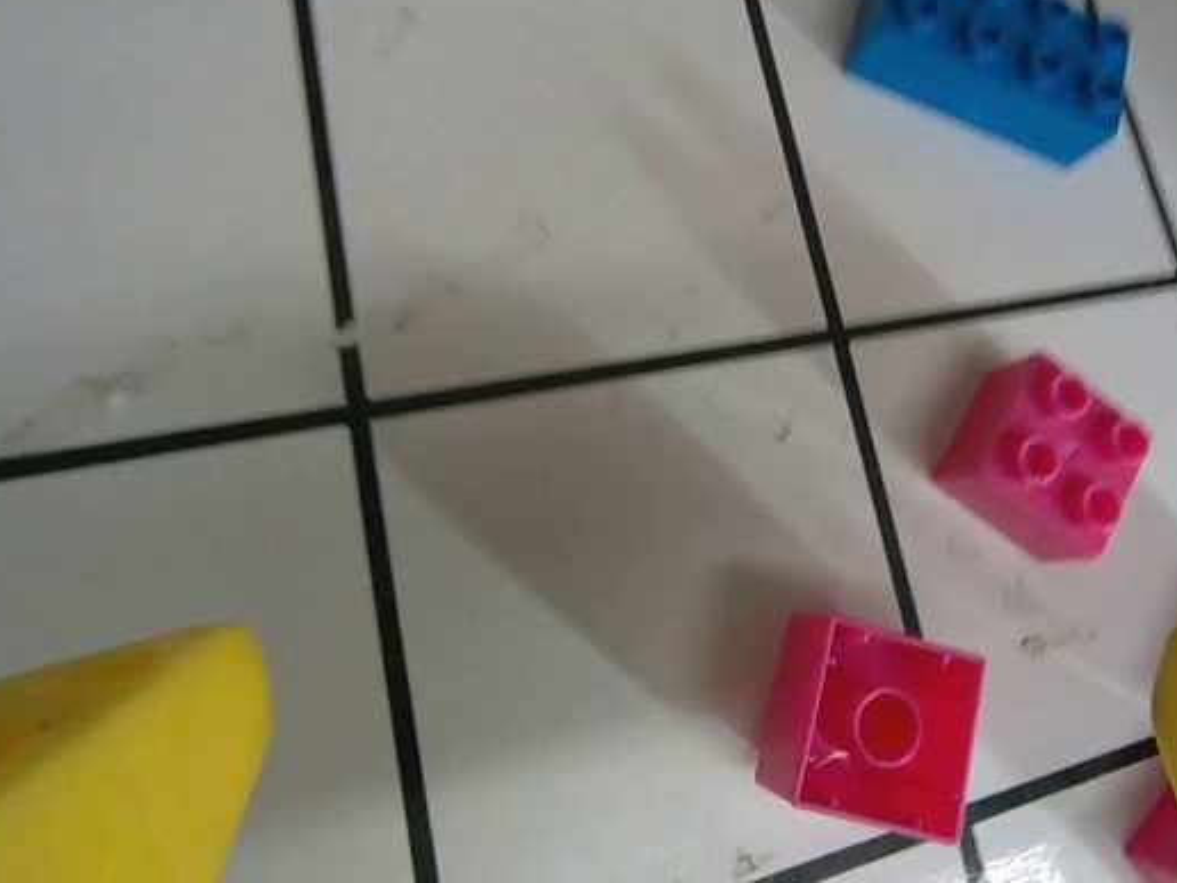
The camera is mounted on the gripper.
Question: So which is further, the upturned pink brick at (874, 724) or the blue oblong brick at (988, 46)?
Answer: blue oblong brick

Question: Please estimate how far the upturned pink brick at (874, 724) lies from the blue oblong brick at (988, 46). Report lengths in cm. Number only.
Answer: 14.4

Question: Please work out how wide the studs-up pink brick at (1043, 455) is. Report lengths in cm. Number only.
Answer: 3.7

